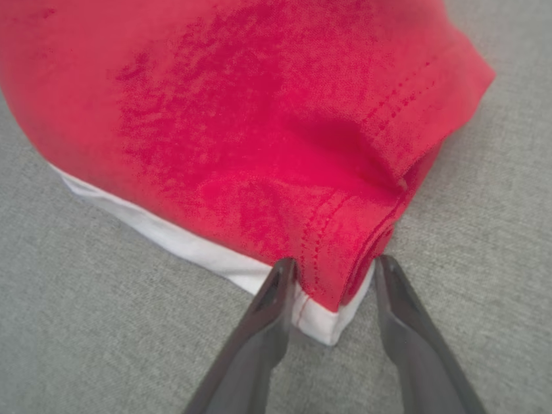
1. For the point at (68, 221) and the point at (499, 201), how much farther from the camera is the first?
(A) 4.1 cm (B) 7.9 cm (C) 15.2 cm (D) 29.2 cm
B
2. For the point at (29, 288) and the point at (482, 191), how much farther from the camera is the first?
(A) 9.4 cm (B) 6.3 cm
B
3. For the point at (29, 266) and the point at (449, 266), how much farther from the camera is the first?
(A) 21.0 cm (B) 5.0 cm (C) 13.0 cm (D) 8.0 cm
D
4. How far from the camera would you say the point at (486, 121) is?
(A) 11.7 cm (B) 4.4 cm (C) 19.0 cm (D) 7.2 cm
A
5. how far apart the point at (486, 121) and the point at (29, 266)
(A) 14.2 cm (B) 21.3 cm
B
